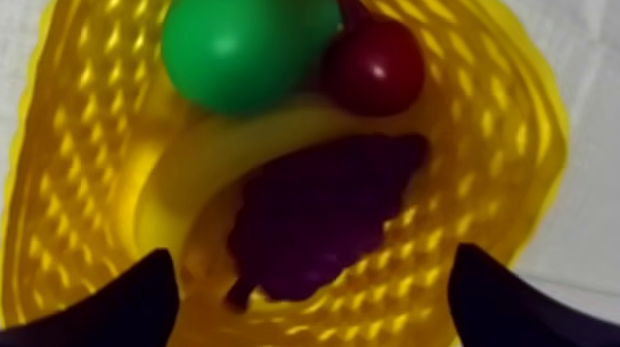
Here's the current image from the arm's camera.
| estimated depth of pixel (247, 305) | 24 cm |
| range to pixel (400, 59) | 18 cm |
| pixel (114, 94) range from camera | 17 cm |
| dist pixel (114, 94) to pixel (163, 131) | 4 cm |
